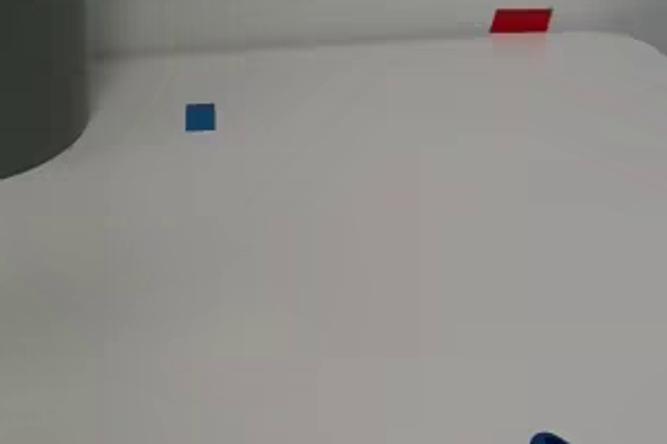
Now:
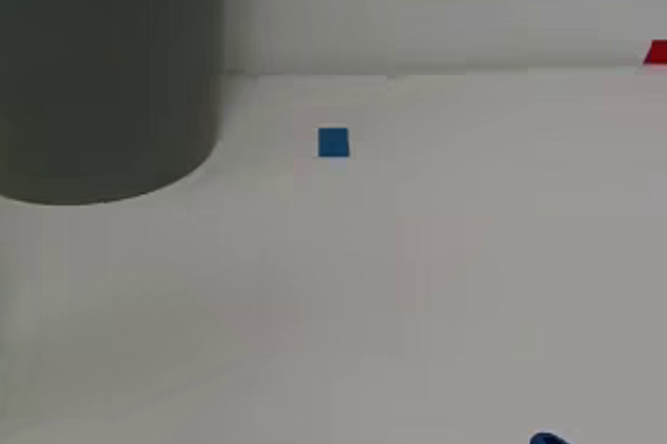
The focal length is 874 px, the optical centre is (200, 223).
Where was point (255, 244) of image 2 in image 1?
[123, 214]
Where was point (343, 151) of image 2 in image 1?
[211, 126]
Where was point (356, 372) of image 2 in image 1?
[216, 325]
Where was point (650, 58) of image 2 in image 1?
[494, 27]
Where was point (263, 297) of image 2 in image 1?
[130, 262]
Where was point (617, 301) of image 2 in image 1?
[455, 247]
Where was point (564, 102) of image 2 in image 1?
[416, 71]
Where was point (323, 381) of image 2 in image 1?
[185, 335]
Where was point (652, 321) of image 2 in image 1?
[486, 263]
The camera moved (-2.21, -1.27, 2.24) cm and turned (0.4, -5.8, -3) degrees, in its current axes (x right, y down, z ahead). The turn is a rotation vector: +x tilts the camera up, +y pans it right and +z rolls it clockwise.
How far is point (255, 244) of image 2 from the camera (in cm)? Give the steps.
In image 1: (123, 214)
Lens distortion: small
Corrected for the turn = (123, 214) rotated by (-0.4, 5.8, 3) degrees = (212, 218)
Shift in x = 212 - 255 = -43 px
Pixels from centre = 212 - 200 = 12 px
Depth = (focal length * move right - pixels from centre * move ahead) / shift = (874 * (-2.21) - 12 * 2.24) / (-43) = (-1931.54 - 26.88) / (-43) = -1958.42 / (-43) = 45.5 cm
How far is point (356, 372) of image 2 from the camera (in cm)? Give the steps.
In image 1: (216, 325)
Lens distortion: small
Corrected for the turn = (216, 325) rotated by (-0.4, 5.8, 3) degrees = (299, 335)
Shift in x = 299 - 356 = -57 px
Pixels from centre = 299 - 200 = 99 px
Depth = (focal length * move right - pixels from centre * move ahead) / shift = (874 * (-2.21) - 99 * 2.24) / (-57) = (-1931.54 - 221.76) / (-57) = -2153.3 / (-57) = 37.8 cm
